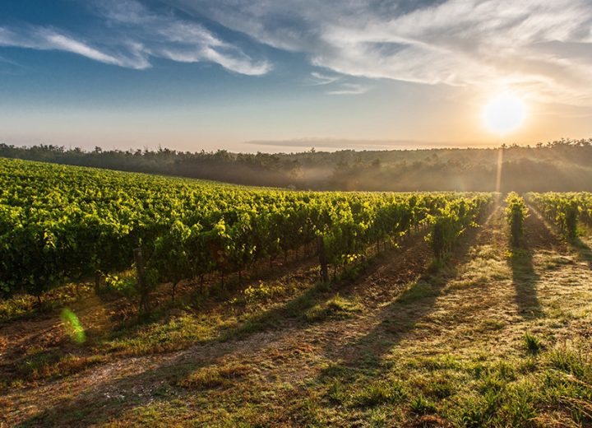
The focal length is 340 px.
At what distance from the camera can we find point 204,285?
1289 centimetres

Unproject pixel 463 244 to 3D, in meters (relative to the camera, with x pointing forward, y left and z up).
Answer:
(21.36, -10.58, -1.95)

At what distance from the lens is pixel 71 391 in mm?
6336

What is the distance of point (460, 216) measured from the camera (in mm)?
22328

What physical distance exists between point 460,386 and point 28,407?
7550 mm

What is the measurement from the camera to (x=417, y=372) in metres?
6.55

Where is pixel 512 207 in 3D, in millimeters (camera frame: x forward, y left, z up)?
(21062, -13512, 436)

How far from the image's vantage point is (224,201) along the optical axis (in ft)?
80.7

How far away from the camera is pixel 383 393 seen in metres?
5.81

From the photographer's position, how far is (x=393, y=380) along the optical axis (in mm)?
6309

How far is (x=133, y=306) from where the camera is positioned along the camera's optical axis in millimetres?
10695

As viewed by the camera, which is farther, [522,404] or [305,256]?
[305,256]

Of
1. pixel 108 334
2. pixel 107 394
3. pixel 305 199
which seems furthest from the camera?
pixel 305 199

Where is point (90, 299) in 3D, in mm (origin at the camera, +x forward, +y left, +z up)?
(11320, 6904, -2852)

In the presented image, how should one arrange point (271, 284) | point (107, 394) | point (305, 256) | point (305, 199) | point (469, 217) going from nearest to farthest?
point (107, 394) < point (271, 284) < point (305, 256) < point (469, 217) < point (305, 199)

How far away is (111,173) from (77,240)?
52784 mm

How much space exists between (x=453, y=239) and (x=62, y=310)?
57.9 ft

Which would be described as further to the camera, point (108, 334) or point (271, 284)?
point (271, 284)

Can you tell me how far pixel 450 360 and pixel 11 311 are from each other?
11872 mm

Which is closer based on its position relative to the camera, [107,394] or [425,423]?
[425,423]

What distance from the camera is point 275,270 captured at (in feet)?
49.5

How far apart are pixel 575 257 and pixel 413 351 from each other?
14308 mm

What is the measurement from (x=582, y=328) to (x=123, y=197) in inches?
1092
